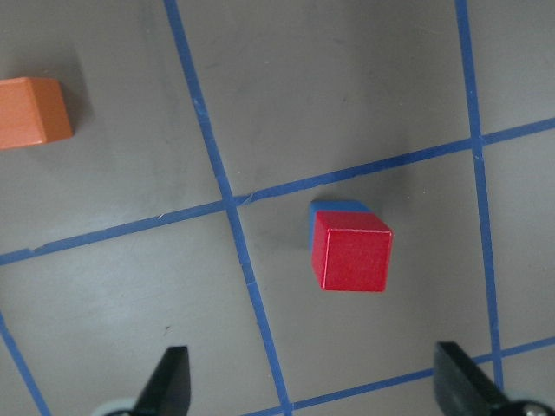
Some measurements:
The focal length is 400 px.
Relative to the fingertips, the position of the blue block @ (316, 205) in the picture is higher.
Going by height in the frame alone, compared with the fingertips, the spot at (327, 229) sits higher.
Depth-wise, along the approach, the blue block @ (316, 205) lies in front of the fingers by 20.7 cm.
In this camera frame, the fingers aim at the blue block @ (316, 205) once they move up.
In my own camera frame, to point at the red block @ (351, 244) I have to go up.
